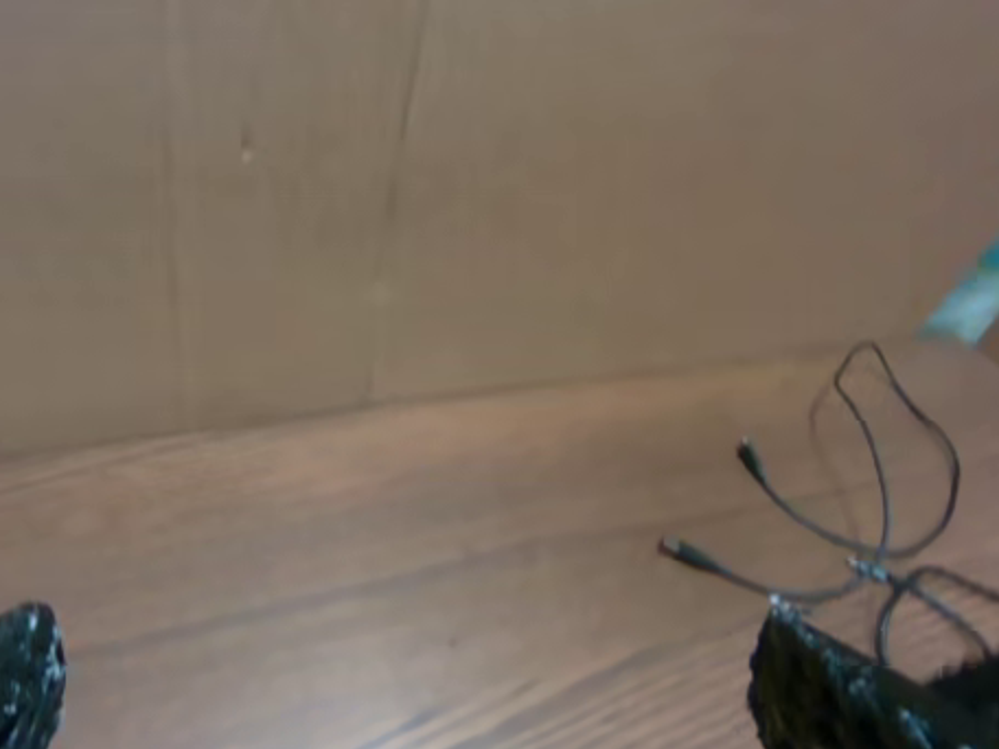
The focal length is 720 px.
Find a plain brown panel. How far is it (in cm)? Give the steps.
Pixel: (266, 200)
Edges: (180, 210), (382, 210)
Apparent size = 382 - 180 = 202 px
Actual size: about 13.1 cm
Distance = focal length * actual size / apparent size = 720 * 13.1 / 202 = 46.7 cm
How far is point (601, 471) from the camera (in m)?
0.60
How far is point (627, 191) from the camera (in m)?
0.55
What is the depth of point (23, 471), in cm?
51.3
